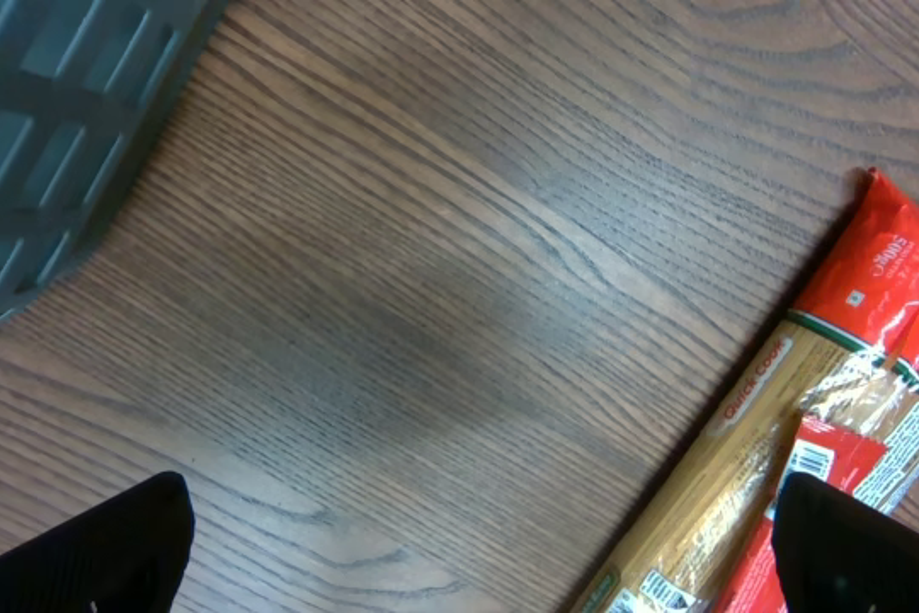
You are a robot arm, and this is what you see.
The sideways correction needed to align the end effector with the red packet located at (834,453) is 136 millimetres right.
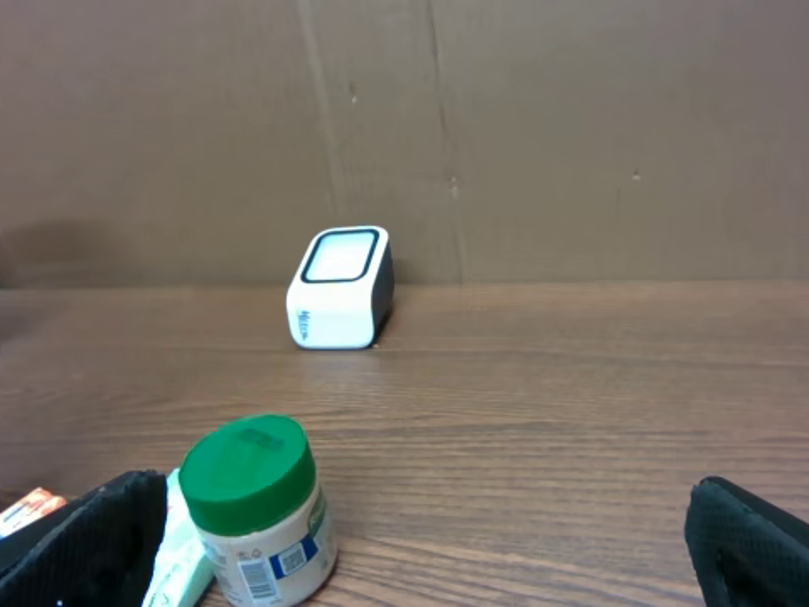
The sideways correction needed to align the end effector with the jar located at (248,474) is 89 millimetres left.
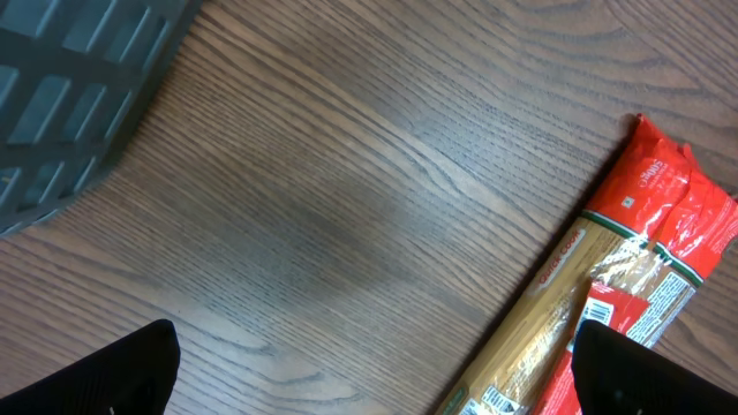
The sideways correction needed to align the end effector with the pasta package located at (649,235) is 158 millimetres right.
